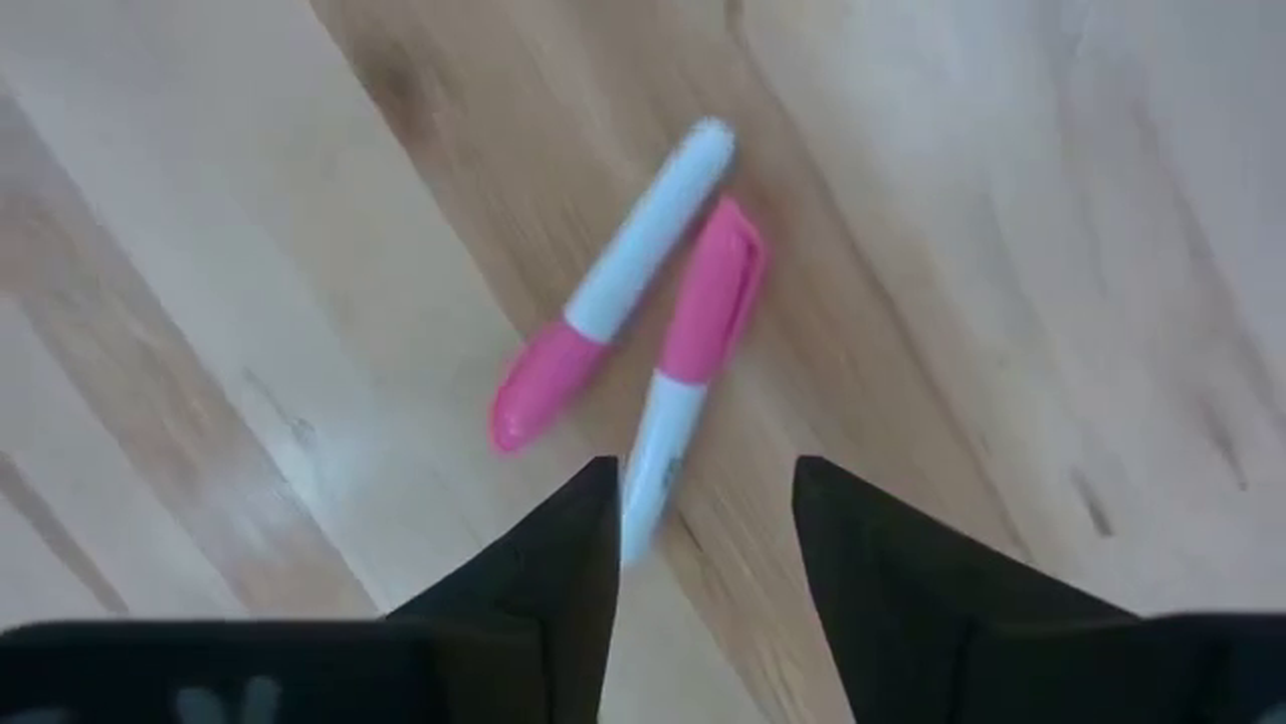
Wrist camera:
How wide does the pink marker at (551, 371) measure? Roughly 13 mm.
What's your best estimate of how long the pink marker at (551, 371) is? I make the pink marker at (551, 371) about 93 mm.
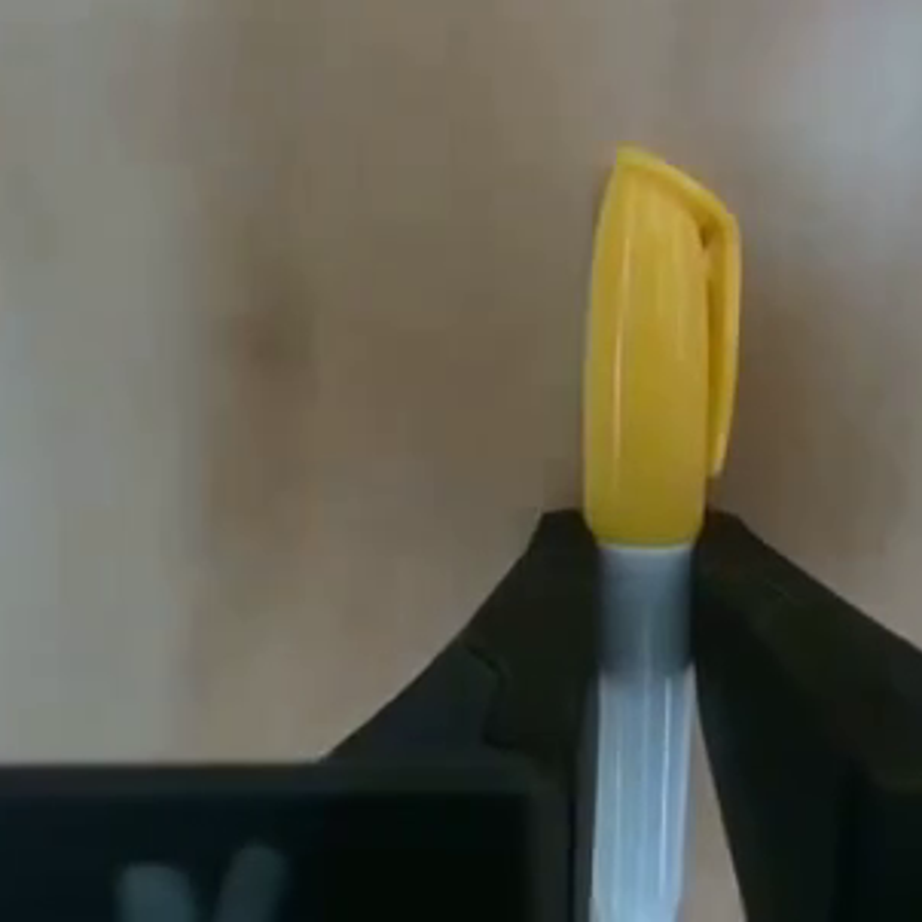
How wide does the yellow cap measure? Roughly 15 mm.
What's your best estimate of how long the yellow cap is? I make the yellow cap about 38 mm.
